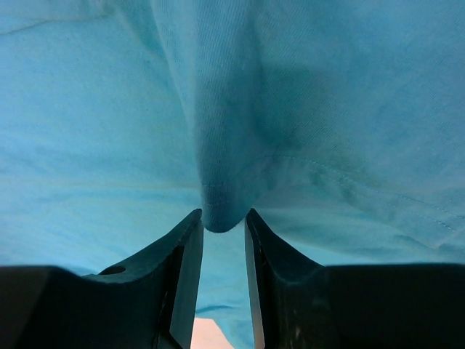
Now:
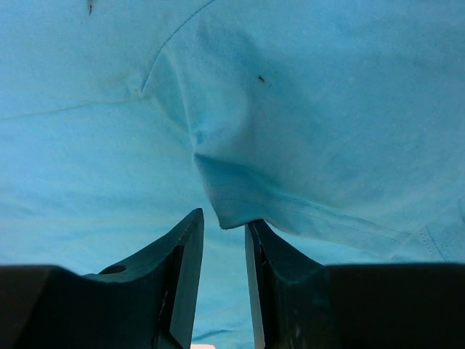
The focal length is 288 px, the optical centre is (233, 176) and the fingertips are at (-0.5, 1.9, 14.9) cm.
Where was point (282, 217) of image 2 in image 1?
[297, 189]
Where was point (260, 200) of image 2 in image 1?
[266, 171]
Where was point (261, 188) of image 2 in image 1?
[269, 152]
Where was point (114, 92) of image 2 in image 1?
[65, 4]
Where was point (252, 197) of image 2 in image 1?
[255, 173]
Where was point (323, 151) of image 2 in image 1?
[367, 98]
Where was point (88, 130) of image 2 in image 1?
[45, 65]
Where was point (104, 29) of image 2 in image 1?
out of view
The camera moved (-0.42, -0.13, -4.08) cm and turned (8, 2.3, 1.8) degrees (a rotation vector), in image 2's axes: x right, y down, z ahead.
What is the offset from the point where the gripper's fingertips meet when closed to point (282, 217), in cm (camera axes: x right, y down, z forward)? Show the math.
Same point in image 1: (297, 189)
Lens distortion: small
With the camera's turn undone = (297, 189) rotated by (-8, -2.3, -1.8) degrees = (287, 228)
Disparity in y = 228 - 217 = 11 px
Pixels from centre = 228 - 176 = 52 px
Depth = (focal length × move down - pixels from centre × move ahead) / disparity = (288 × (-0.13) - 52 × (-4.08)) / 11 = (-37.44 - (-212.16)) / 11 = 174.72 / 11 = 15.9 cm
Right of the camera = (x - centre x) × depth / focal length = (282 - 233) × 15.9 / 288 = 2.7 cm
Down from the camera = (y - centre y) × depth / focal length = (217 - 176) × 15.9 / 288 = 2.3 cm
Offset = (right, down, depth) - fingertips = (2.7, 2.3, 15.9) - (-0.5, 1.9, 14.9) = (3.2, 0.4, 1.0) cm
Between the fingers? maybe
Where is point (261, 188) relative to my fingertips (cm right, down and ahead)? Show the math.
Same point in image 1: (269, 152)
Lens distortion: small
With the camera's turn undone = (269, 152) rotated by (-8, -2.3, -1.8) degrees = (257, 191)
Disparity in x = 257 - 261 = -4 px, too small to triangulate
Depth ≈ 15.6 cm
Right of the camera = (x - centre x) × depth / focal length = (261 - 233) × 15.6 / 288 = 1.5 cm
Down from the camera = (y - centre y) × depth / focal length = (188 - 176) × 15.6 / 288 = 0.6 cm
Offset = (right, down, depth) - fingertips = (1.5, 0.6, 15.6) - (-0.5, 1.9, 14.9) = (2.0, -1.3, 0.7) cm
Between the fingers? maybe
